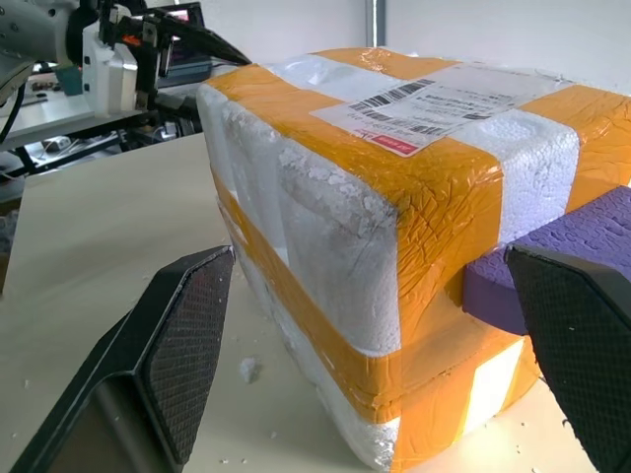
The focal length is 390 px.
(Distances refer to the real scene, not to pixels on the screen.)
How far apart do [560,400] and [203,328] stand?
7.4 cm

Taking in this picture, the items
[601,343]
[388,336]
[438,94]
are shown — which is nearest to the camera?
[601,343]

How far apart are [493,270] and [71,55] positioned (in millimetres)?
364

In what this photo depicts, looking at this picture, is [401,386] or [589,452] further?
[401,386]

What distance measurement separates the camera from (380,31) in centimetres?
96.1

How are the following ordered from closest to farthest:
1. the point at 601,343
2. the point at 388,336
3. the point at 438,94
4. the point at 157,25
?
1. the point at 601,343
2. the point at 388,336
3. the point at 438,94
4. the point at 157,25

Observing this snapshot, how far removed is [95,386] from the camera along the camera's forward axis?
0.06m

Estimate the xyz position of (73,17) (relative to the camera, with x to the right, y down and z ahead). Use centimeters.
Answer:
(-19.2, -17.7, 30.9)

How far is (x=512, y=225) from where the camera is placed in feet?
0.39

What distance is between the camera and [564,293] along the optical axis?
0.257ft

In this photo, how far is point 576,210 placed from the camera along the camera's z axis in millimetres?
134

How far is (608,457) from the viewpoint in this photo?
6.6 cm

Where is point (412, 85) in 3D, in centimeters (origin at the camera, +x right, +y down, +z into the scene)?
(4.4, -6.6, 16.9)

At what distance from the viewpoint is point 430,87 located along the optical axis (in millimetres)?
163

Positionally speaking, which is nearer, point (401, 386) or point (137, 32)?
point (401, 386)

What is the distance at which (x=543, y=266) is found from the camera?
86 mm

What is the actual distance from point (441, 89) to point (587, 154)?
0.06m

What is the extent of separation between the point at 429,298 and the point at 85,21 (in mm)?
349

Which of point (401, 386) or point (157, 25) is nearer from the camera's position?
point (401, 386)

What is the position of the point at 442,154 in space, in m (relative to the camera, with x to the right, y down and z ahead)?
(0.038, -0.024, 0.113)

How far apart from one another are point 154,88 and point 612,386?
33.0cm

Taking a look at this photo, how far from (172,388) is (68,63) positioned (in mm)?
361

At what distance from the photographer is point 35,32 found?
312mm
